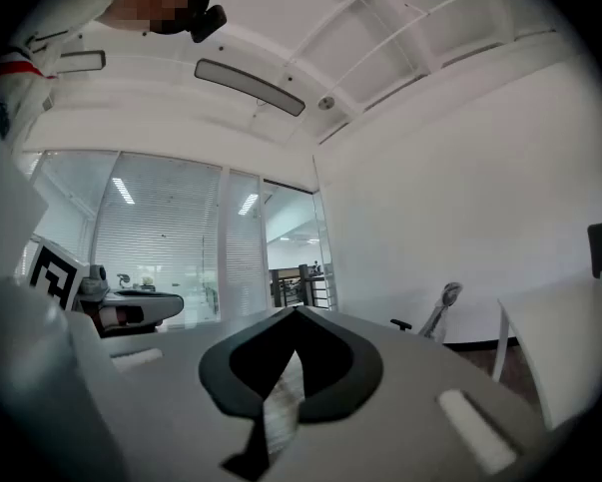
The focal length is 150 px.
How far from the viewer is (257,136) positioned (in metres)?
1.695

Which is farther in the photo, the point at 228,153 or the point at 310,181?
the point at 310,181

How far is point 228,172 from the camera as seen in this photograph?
1.364 m

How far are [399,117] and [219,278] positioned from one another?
2.696 m

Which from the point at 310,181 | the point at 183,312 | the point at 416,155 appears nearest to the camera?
the point at 183,312

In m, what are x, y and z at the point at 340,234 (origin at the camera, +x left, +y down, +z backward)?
(-0.560, -0.096, -2.071)

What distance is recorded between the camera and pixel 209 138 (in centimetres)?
127.7

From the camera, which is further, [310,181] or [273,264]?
[310,181]

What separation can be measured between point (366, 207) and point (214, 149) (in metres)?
1.885

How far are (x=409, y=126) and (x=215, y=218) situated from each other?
7.733 feet

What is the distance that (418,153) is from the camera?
1235 mm

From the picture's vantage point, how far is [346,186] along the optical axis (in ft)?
6.558

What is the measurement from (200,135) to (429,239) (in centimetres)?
258.4

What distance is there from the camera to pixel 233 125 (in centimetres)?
148.6

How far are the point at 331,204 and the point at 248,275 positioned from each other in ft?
5.152

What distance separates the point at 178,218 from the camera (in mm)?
1015

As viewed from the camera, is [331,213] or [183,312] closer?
[183,312]

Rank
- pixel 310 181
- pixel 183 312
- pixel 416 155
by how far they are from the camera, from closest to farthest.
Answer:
pixel 183 312, pixel 416 155, pixel 310 181

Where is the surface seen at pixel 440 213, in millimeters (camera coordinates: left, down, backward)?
(-1335, -250, -1120)

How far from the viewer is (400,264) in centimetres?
143.0

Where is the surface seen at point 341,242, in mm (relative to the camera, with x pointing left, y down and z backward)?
(-568, 30, -2053)

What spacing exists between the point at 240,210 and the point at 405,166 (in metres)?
1.838

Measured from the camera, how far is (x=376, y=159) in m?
1.641
